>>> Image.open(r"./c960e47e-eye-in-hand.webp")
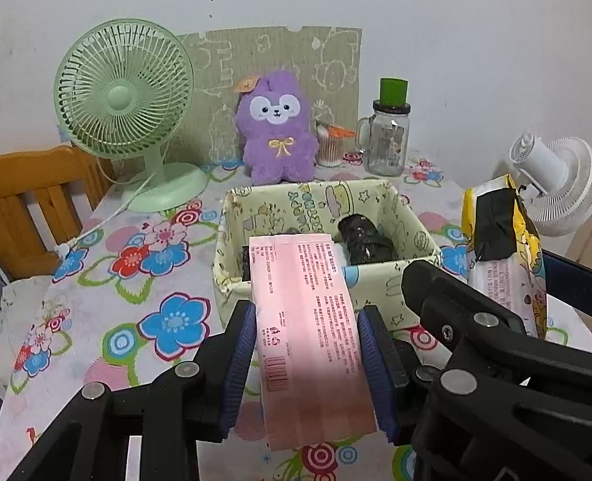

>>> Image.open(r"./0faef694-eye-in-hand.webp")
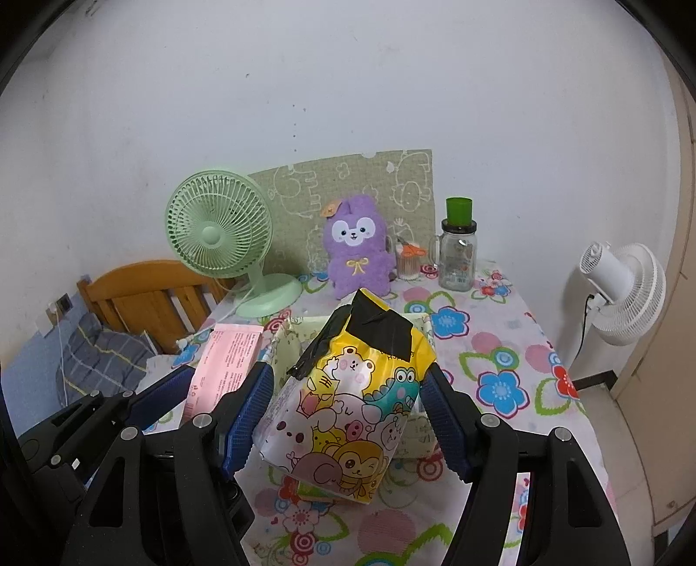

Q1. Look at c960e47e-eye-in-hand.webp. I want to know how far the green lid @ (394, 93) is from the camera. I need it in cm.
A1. 51.4 centimetres

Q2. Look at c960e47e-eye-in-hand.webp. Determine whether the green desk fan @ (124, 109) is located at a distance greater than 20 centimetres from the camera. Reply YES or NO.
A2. YES

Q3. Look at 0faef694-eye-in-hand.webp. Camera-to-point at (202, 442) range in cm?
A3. 6.2 centimetres

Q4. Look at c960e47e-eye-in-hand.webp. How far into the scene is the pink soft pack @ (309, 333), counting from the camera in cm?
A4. 11.8 centimetres

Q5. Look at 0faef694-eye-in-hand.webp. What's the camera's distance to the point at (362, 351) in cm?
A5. 9.4 centimetres

